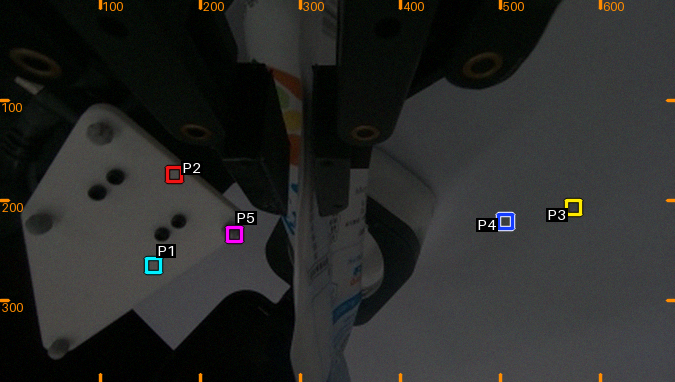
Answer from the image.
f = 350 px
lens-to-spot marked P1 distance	11.0 cm
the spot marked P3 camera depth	20.6 cm
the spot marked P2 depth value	9.8 cm
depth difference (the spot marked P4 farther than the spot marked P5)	11.5 cm
